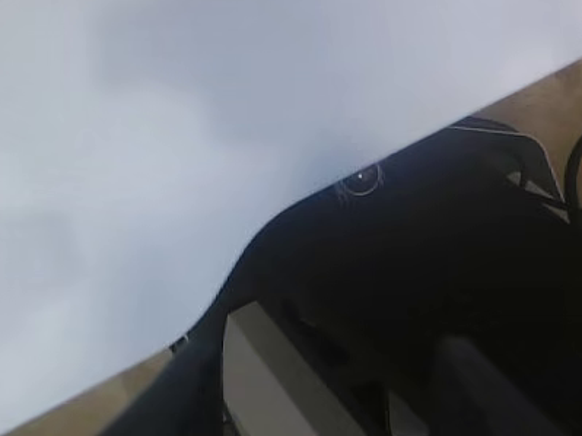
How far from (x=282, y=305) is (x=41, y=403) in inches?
19.27

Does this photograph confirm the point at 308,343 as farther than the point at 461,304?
Yes

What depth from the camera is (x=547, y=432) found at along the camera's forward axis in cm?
8.7

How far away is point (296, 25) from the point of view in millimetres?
237

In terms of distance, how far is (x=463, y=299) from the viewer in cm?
56.1

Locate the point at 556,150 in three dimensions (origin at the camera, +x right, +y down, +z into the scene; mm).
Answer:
(372, -94, 996)

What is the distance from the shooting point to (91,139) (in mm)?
226

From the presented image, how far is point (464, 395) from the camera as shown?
96 mm

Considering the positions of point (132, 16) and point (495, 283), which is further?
point (495, 283)

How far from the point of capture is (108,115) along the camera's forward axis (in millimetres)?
227

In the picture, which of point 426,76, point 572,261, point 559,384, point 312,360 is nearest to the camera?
point 426,76

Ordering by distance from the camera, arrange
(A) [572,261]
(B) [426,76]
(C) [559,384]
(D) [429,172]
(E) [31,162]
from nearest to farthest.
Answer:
1. (E) [31,162]
2. (B) [426,76]
3. (C) [559,384]
4. (A) [572,261]
5. (D) [429,172]

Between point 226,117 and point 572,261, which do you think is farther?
point 572,261

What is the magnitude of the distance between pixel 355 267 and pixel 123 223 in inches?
17.95

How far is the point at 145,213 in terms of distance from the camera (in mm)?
230

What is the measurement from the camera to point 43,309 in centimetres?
22.5

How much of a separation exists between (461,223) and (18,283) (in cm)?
48.5

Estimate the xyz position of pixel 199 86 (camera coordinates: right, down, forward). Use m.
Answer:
(-0.030, -0.042, 0.232)

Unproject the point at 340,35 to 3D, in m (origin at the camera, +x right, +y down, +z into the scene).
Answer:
(0.017, -0.061, 0.240)

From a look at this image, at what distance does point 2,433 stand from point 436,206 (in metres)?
0.526

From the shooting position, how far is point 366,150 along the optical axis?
0.796ft

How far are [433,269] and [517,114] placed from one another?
17.78 inches

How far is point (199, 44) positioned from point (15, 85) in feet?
0.187
